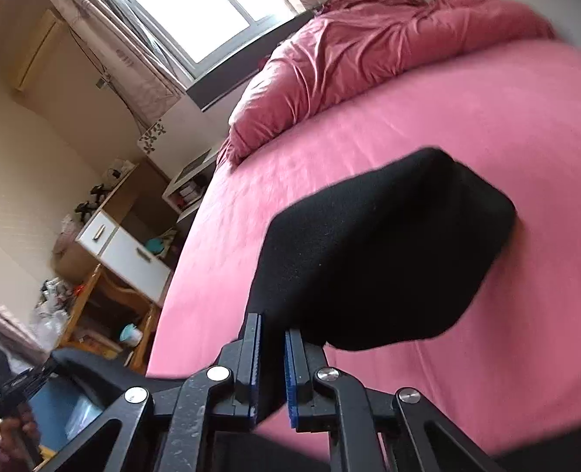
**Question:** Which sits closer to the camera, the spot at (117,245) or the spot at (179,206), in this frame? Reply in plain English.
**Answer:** The spot at (117,245), by the look of it.

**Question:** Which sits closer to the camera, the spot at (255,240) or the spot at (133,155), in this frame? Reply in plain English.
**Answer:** The spot at (255,240), by the look of it.

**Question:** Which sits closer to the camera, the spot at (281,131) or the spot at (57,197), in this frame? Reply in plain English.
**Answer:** The spot at (281,131), by the look of it.

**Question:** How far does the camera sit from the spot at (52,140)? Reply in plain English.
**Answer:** Maybe 1.45 m.

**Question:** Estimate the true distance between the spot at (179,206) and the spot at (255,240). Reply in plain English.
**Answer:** That's roughly 1.39 m.

